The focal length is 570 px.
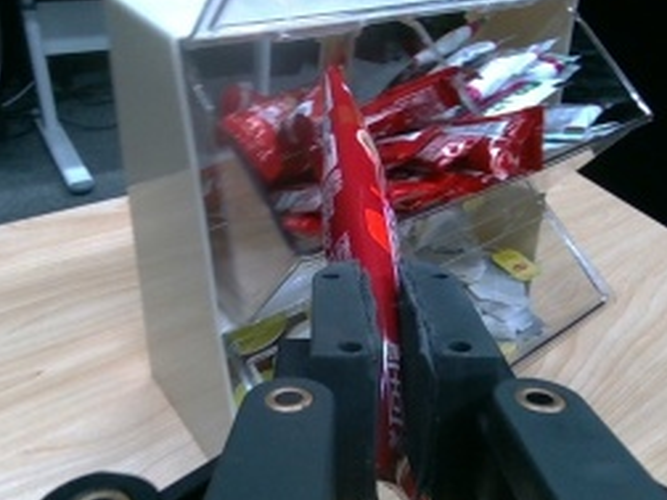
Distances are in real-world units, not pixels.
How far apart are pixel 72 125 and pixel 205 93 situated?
1.842 metres

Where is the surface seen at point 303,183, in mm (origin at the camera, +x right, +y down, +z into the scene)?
(-11, -24, 214)

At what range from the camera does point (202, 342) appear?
285mm

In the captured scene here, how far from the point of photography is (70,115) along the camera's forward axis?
189.3cm

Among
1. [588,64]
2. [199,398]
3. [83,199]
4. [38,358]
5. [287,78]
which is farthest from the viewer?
[83,199]

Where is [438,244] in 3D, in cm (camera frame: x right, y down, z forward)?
(7.0, -0.3, 38.7)

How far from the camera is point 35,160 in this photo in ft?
5.508

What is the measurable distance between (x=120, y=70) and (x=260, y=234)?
10.5 cm

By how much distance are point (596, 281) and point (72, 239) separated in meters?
0.417

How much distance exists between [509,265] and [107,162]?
1541 millimetres

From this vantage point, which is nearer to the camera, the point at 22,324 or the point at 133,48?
the point at 133,48

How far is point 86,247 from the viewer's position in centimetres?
48.2

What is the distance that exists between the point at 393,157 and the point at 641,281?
1.421 feet

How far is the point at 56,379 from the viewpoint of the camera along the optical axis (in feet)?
1.234

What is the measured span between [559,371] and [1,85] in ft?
6.333

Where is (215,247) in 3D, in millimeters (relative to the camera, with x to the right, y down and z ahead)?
(-51, -1, 246)

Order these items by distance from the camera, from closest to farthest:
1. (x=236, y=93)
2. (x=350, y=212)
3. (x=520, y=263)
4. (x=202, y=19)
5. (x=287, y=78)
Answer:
1. (x=350, y=212)
2. (x=202, y=19)
3. (x=236, y=93)
4. (x=287, y=78)
5. (x=520, y=263)

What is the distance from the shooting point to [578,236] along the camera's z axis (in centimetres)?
59.6

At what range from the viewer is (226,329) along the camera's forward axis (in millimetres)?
265

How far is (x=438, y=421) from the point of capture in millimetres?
77

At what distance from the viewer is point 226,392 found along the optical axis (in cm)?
28.2

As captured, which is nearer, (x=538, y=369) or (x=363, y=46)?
(x=363, y=46)

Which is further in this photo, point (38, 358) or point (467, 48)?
point (38, 358)
